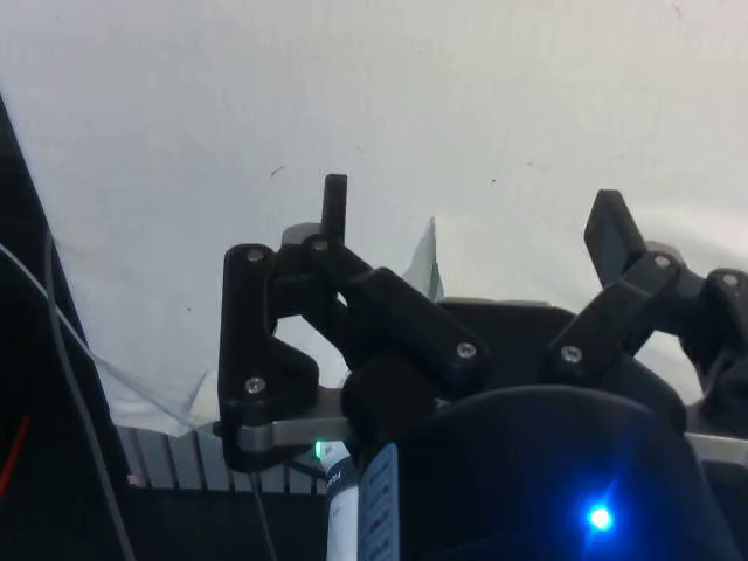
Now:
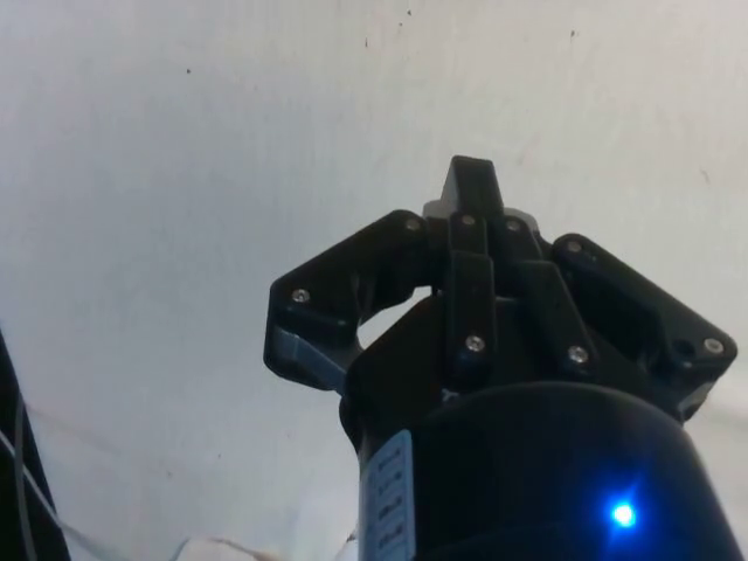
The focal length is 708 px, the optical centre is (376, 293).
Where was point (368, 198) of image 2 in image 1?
[358, 32]
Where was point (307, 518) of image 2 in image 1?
[315, 350]
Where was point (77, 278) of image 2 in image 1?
[93, 120]
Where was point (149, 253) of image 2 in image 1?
[156, 93]
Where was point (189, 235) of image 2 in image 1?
[193, 74]
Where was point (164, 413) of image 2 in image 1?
[180, 251]
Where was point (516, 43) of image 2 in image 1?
out of view
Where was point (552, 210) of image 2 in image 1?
[530, 42]
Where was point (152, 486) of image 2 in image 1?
[174, 322]
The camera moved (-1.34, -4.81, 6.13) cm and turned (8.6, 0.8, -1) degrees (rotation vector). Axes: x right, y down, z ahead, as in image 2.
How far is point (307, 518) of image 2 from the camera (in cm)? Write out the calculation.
Match in image 1: (315, 350)
Lens distortion: small
Corrected for the turn = (315, 350) rotated by (-8.6, -0.8, 1) degrees = (301, 458)
Shift in y = 458 - 518 = -60 px
Pixels from centre = 458 - 293 = 165 px
Depth = (focal length * move down - pixels from centre * move ahead) / shift = (708 * (-4.81) - 165 * 6.13) / (-60) = (-3405.48 - 1011.45) / (-60) = -4416.93 / (-60) = 73.6 cm
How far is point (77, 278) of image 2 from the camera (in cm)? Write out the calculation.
Match in image 1: (93, 120)
Lens distortion: small
Corrected for the turn = (93, 120) rotated by (-8.6, -0.8, 1) degrees = (91, 224)
Shift in y = 224 - 278 = -54 px
Pixels from centre = 224 - 293 = -69 px
Depth = (focal length * move down - pixels from centre * move ahead) / shift = (708 * (-4.81) - (-69) * 6.13) / (-54) = (-3405.48 - (-422.97)) / (-54) = -2982.51 / (-54) = 55.2 cm
